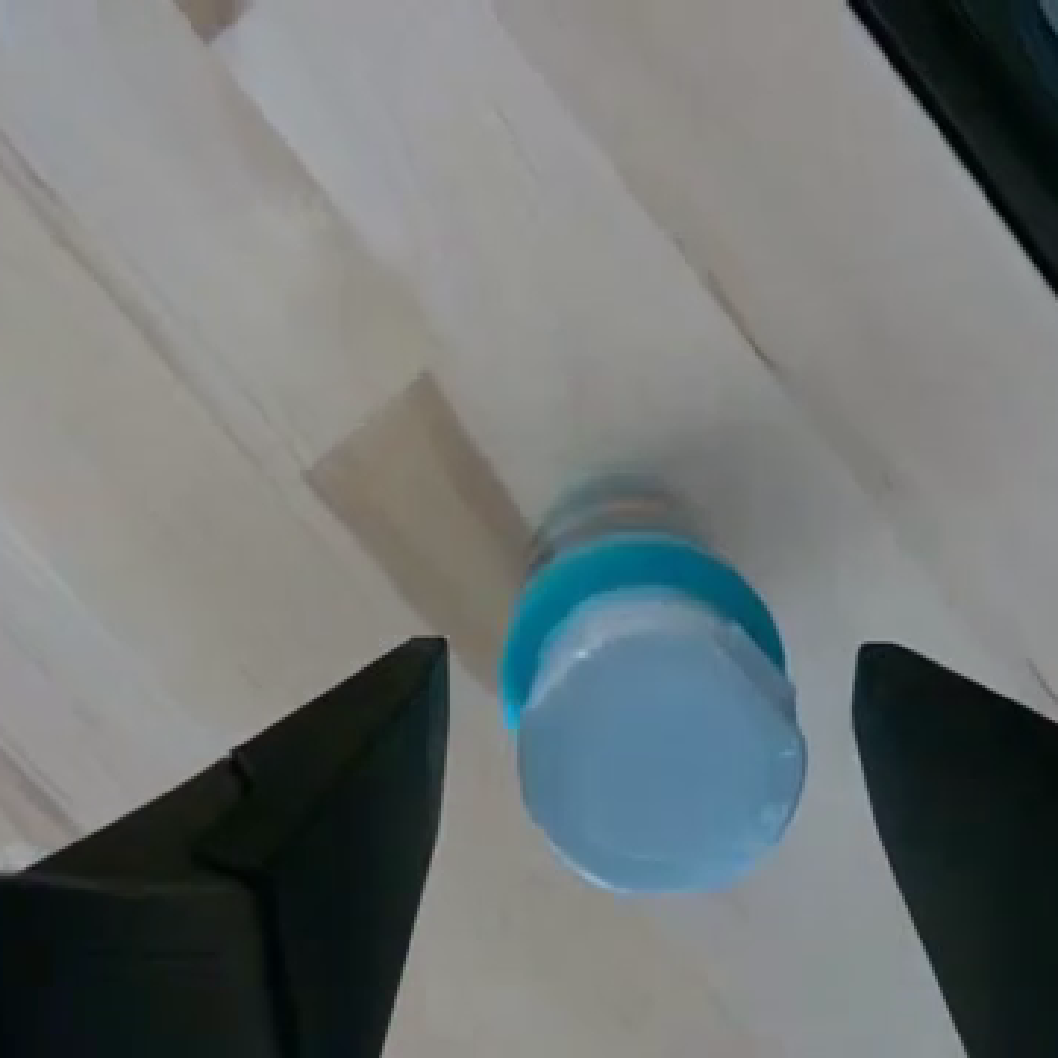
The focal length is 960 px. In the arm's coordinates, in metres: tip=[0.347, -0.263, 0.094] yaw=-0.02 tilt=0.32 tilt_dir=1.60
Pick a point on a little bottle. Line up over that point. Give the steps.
Little bottle: at (642, 703)
Spot straight below the gripper: (661, 702)
Gap right in the image ≈ -0.003 m
Gap up in the image ≈ 0.004 m
Image right, in the arm's axes = (cos(yaw), sin(yaw)) = (cos(-0.02), sin(-0.02)) = (1.000, -0.020)
Image up, in the arm's axes = (-sin(yaw), cos(yaw)) = (0.020, 1.000)
Move = gap right × image right + gap up × image up = -0.003 × (1.000, -0.020) + 0.004 × (0.020, 1.000) = (-0.003, 0.004) m
Target = tip + move = (0.347, -0.263) + (-0.003, 0.004) = (0.344, -0.259) m
Distance to move = √((-0.003)² + 0.004²) = 0.005 m
Lined up before the move (within 0.02 m)? 0.005 < 0.02, so yes
